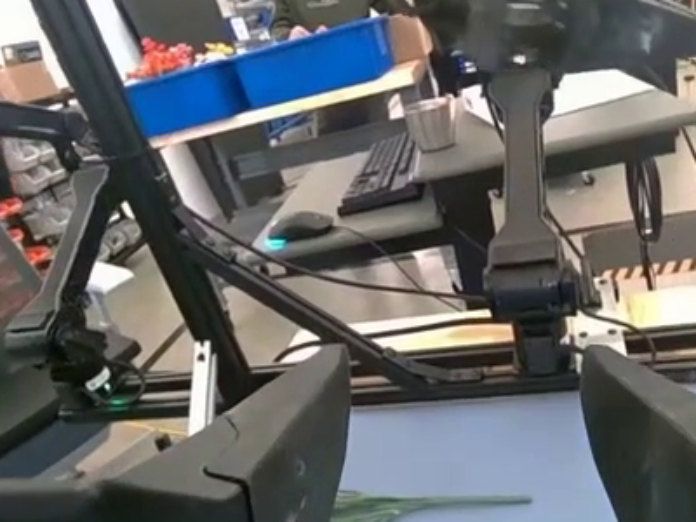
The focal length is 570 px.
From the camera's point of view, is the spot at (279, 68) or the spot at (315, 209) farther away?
The spot at (279, 68).

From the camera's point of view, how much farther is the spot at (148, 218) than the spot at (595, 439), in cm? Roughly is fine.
51cm.

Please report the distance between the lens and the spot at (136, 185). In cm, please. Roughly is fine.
59cm.

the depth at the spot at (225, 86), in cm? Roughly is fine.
226cm.

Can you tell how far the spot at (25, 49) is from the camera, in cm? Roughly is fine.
376cm.

